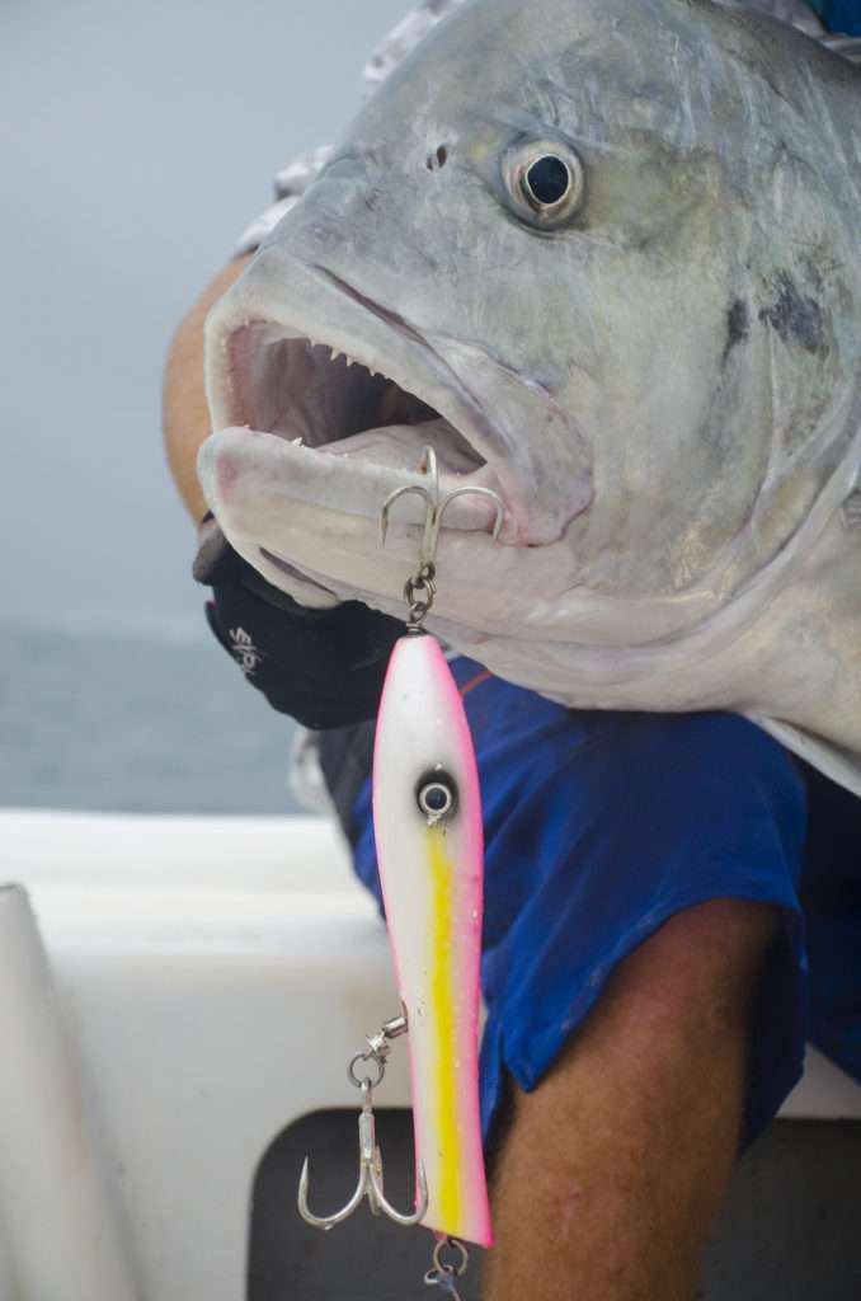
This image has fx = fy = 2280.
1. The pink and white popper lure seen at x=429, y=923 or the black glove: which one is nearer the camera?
the pink and white popper lure
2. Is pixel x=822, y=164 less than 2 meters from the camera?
yep
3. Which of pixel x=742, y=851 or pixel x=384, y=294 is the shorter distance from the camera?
pixel x=384, y=294
